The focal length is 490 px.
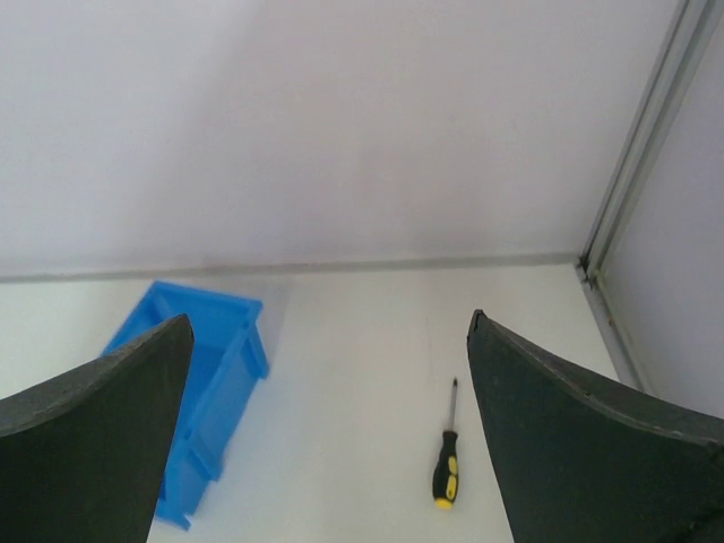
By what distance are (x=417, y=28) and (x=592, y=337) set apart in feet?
1.428

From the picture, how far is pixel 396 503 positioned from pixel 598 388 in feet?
1.556

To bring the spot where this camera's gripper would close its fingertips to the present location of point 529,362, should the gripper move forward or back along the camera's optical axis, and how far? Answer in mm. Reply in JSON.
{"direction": "back", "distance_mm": 44}

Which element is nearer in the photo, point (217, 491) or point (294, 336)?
point (217, 491)

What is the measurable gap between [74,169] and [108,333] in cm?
24.1

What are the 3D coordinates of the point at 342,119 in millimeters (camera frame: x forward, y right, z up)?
(592, -25, 186)

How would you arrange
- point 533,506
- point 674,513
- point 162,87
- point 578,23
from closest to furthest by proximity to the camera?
point 674,513, point 533,506, point 578,23, point 162,87

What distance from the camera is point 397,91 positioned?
1.863 feet

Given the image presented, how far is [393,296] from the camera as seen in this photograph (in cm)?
70.8

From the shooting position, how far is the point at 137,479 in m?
0.105

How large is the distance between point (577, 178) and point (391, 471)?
17.41 inches

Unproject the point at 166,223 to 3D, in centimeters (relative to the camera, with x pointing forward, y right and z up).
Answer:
(71.0, -29.2, 7.2)

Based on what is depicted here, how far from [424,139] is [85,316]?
1.857ft

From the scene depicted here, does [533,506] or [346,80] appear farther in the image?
[346,80]

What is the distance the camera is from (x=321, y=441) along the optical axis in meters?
0.560

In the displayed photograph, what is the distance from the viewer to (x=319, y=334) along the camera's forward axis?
666 millimetres

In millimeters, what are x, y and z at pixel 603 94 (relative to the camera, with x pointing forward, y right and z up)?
(574, 278, 205)

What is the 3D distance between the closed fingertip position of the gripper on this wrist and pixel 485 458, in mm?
458

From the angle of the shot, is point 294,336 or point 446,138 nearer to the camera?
point 446,138

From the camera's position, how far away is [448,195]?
0.677 m

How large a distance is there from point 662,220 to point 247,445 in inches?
21.67

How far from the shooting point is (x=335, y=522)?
50.0 cm

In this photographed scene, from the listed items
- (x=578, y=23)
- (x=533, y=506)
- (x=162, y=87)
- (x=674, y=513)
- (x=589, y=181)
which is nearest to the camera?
(x=674, y=513)

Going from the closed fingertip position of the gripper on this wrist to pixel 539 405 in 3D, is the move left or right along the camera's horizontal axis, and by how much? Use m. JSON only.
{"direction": "right", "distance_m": 0.046}

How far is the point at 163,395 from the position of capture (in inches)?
4.73

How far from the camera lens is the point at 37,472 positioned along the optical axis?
0.068 metres

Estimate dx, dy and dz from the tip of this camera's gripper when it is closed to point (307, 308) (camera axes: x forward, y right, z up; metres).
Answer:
(0.550, -0.069, -0.036)
